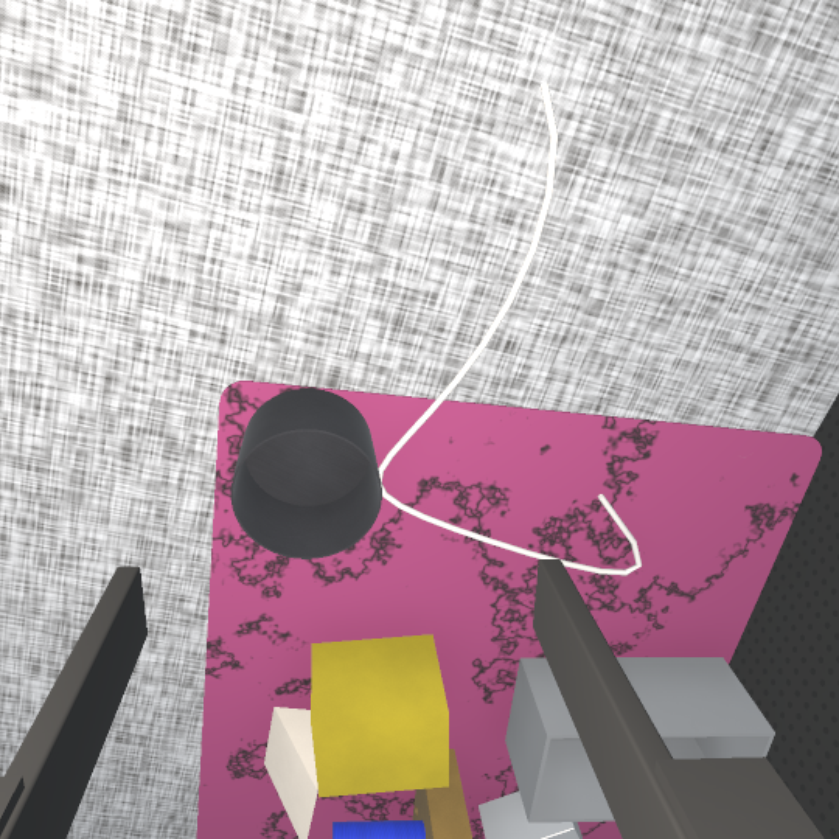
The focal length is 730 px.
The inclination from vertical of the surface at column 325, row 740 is 90°.
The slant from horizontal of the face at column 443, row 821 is 90°.
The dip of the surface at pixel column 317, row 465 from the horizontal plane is 0°.
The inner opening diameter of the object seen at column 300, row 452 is 7.4 cm.
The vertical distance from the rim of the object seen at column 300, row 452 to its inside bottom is 4.9 cm.
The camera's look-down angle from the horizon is 63°.
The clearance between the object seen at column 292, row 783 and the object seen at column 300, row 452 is 16.5 cm.
